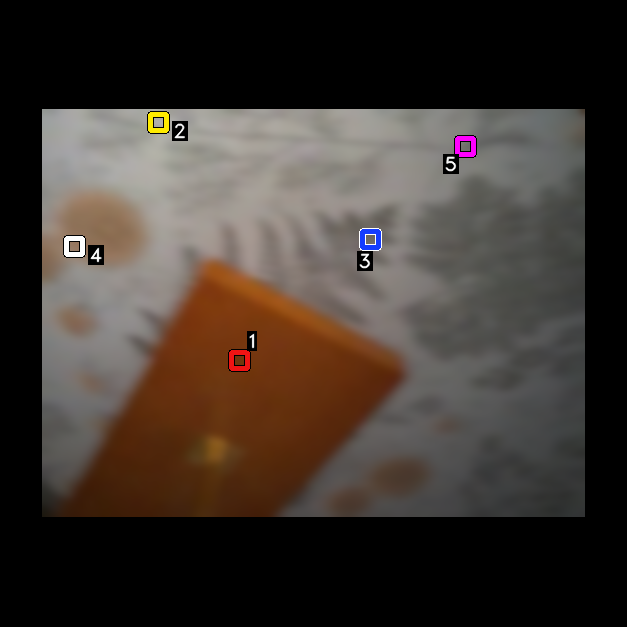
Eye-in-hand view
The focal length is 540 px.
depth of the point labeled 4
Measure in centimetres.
26
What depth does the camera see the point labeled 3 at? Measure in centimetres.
26
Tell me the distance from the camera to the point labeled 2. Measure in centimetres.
23
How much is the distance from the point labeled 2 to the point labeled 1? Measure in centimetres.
12
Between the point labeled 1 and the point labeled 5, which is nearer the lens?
point labeled 5
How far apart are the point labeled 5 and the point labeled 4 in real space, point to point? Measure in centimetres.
19
